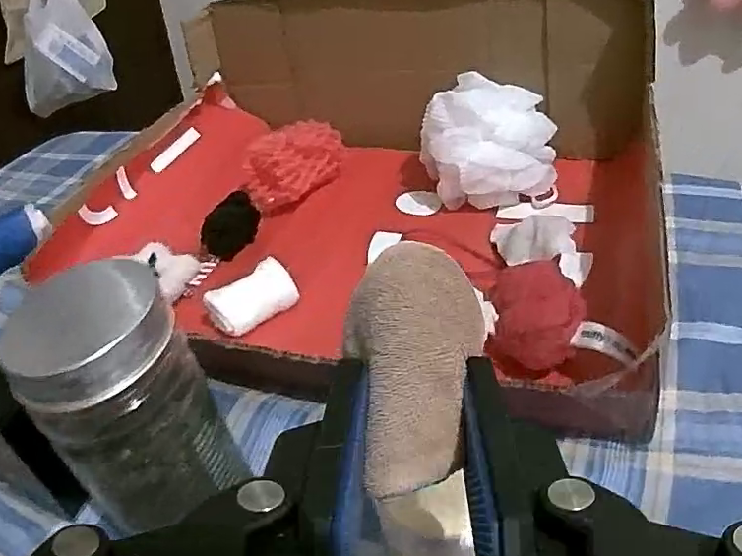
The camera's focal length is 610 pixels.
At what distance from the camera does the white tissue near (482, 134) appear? 38.9 centimeters
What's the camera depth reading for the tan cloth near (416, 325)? 11.5 centimeters
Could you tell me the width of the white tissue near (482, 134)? 8.6 centimeters
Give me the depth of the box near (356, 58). 46.4 centimeters
